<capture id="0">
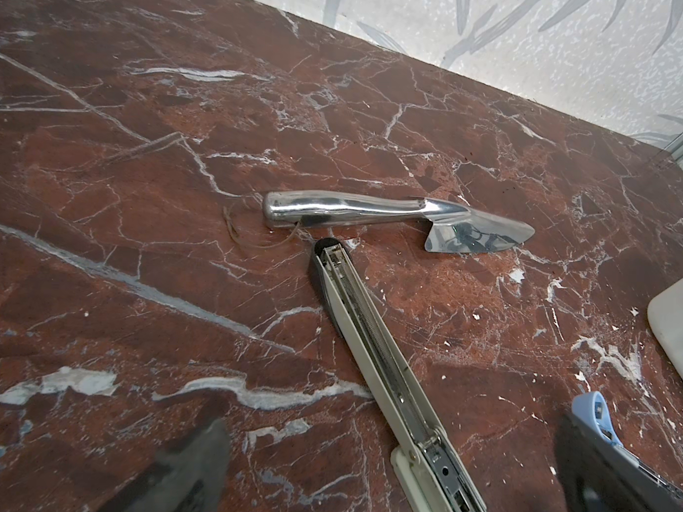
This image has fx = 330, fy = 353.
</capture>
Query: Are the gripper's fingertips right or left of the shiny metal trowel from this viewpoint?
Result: Left
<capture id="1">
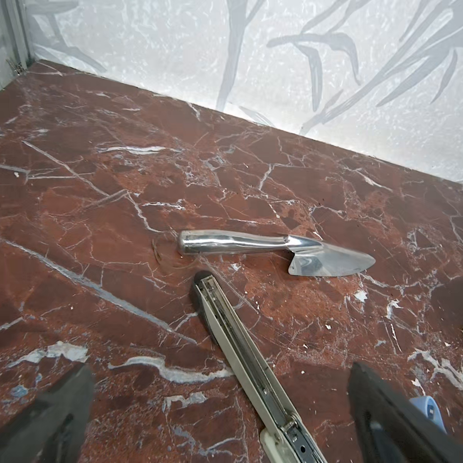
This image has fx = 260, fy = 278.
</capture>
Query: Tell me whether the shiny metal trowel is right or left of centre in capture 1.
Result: Right
